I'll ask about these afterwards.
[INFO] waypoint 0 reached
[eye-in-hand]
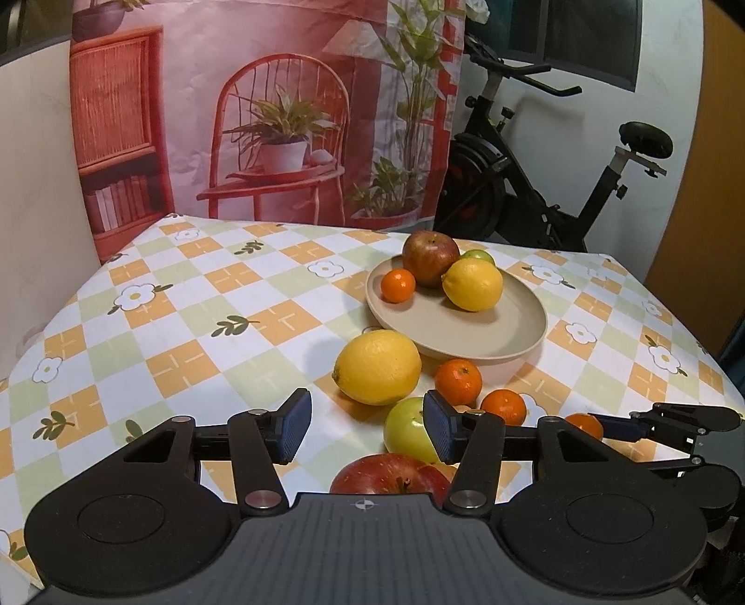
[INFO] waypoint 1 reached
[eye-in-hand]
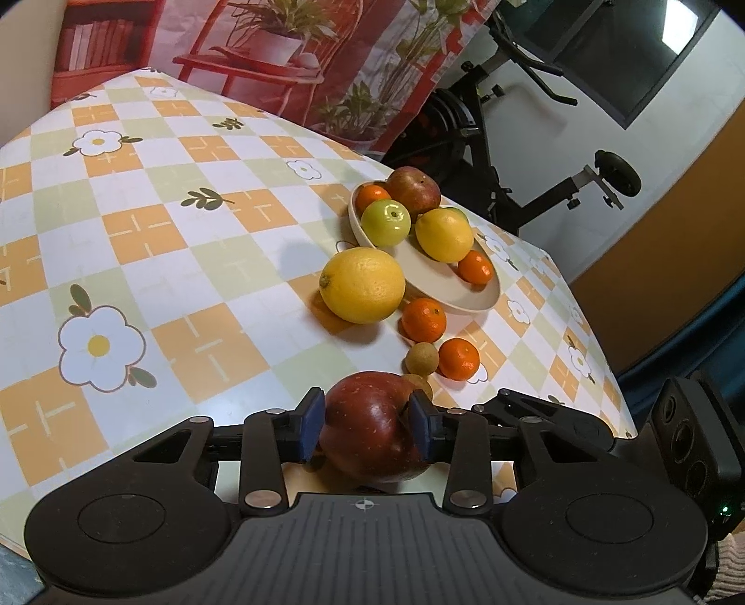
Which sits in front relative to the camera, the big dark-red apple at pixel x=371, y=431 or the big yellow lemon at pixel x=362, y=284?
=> big dark-red apple
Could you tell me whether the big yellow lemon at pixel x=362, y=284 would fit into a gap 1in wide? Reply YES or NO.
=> NO
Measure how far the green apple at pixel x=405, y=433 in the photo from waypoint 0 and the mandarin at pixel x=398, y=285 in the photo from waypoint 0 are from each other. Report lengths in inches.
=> 7.3
